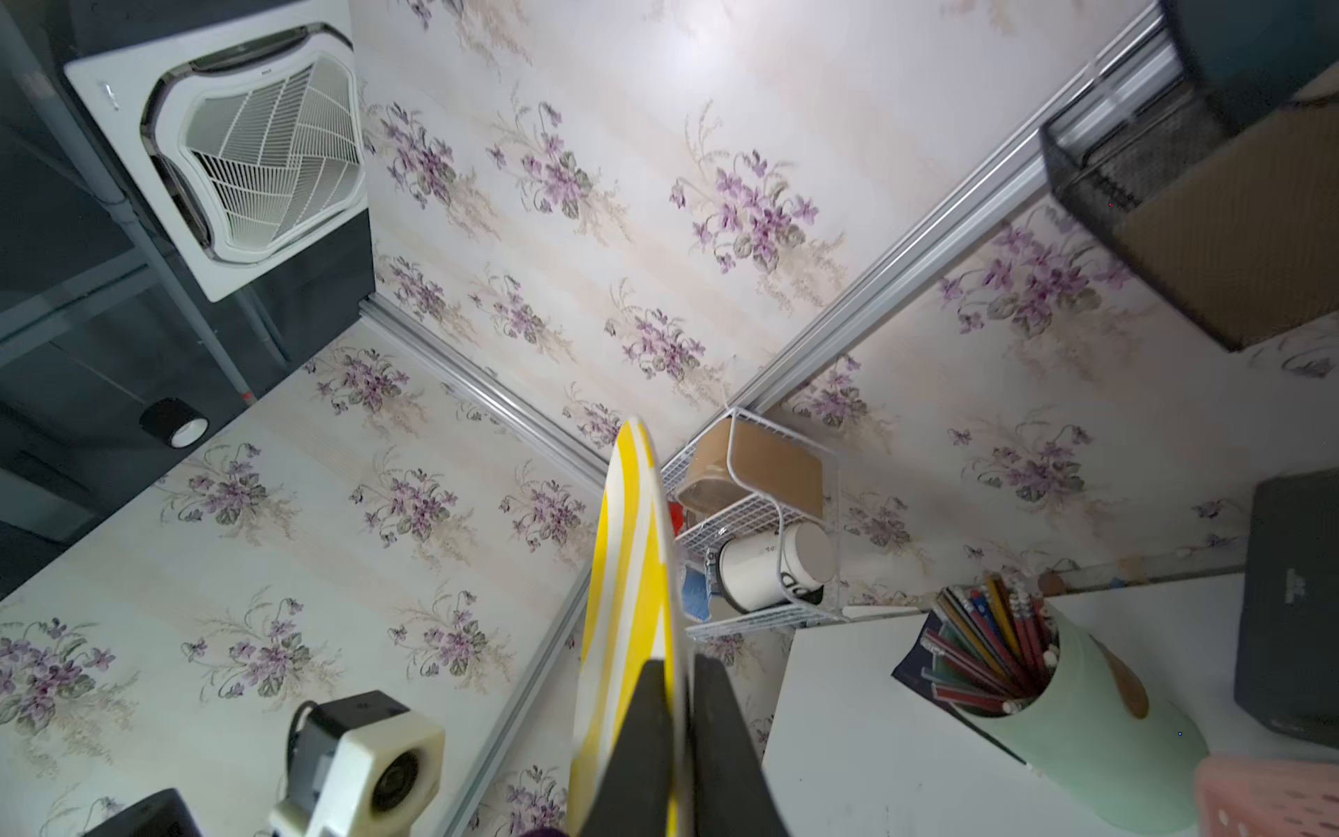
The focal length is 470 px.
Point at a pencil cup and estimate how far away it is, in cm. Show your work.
Pixel: (1099, 734)
Edge pixels: (1062, 787), (1141, 683)
Size in pixels = √((1141 - 1062)² + (787 - 683)²) = 131 px
Real size ≈ 9.5 cm
Distance from the camera = focal length · real size / size in pixels = 470 · 9.5 / 131 = 34.1 cm
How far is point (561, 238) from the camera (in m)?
0.548
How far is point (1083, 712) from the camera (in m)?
0.325
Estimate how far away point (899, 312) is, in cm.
44.6
